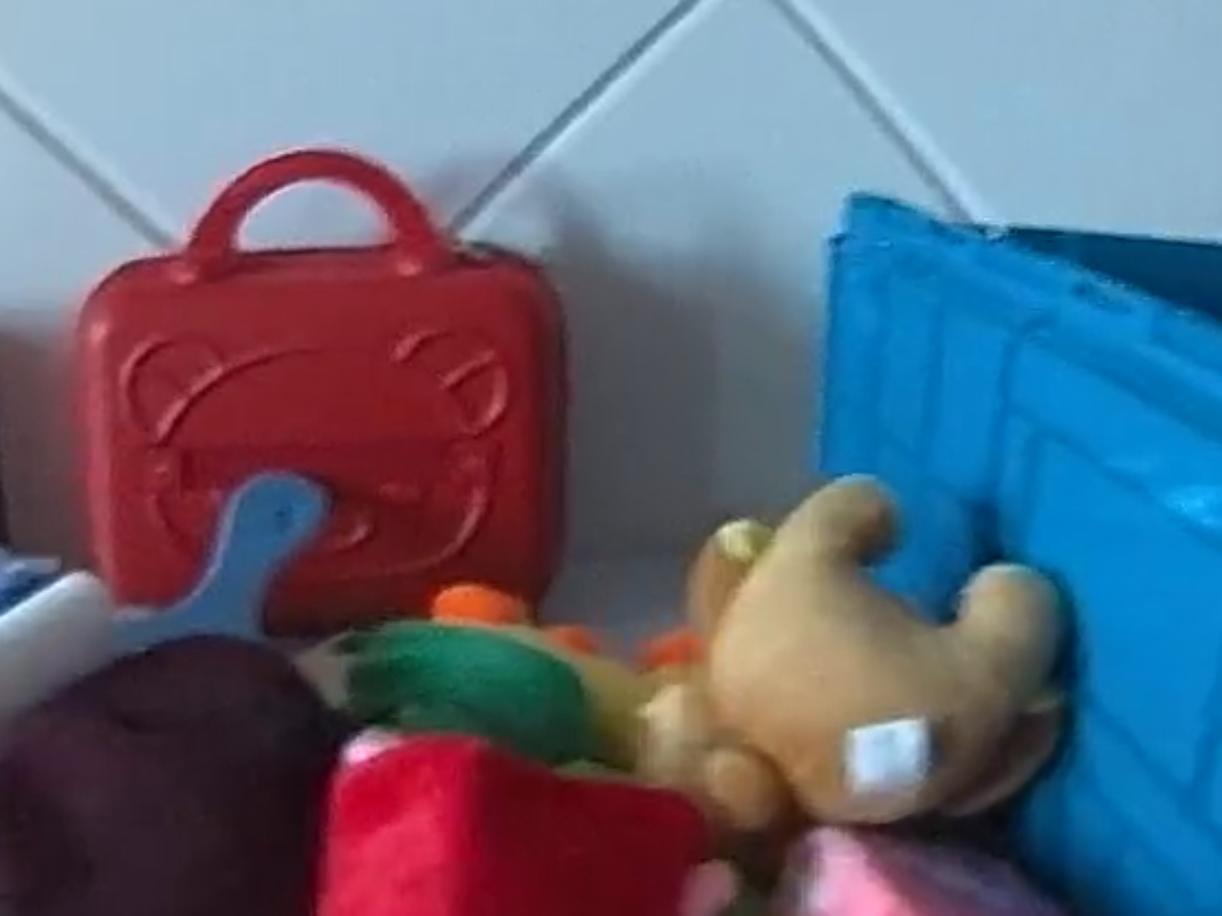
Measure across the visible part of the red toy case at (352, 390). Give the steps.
Real span ≈ 29.8 cm
Opposite edges: (73, 390), (569, 390)
Span in the image = 569 − 73 = 496 px
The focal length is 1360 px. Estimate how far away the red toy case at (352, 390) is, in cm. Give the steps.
Distance = focal length × real span / span in the image = 1360 × 29.8 / 496 = 81.7 cm
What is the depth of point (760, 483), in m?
1.010
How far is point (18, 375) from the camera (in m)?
0.957
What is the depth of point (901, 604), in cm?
39.8
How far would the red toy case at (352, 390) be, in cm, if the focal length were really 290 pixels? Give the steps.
Distance = focal length × real span / span in the image = 290 × 29.8 / 496 = 17.4 cm
